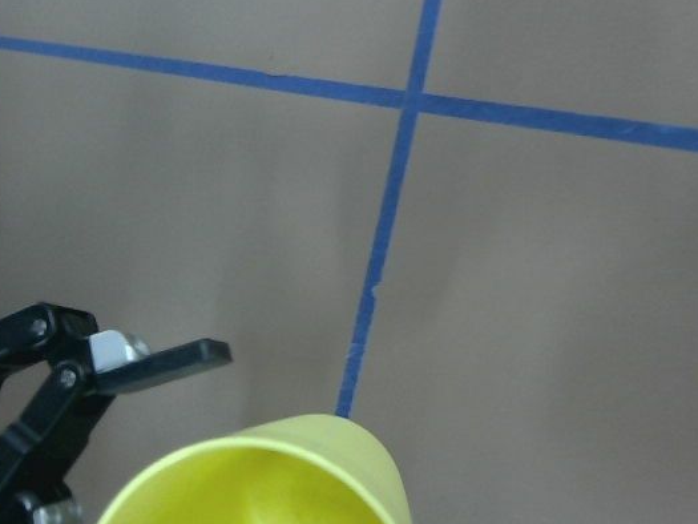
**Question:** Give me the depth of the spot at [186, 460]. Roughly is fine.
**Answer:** 166mm

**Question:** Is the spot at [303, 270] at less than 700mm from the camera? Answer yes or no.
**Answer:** yes

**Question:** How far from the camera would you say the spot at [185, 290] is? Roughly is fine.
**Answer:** 442mm

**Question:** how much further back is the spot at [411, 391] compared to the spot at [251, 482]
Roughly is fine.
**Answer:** 163mm

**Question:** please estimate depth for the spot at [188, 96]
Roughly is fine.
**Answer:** 435mm

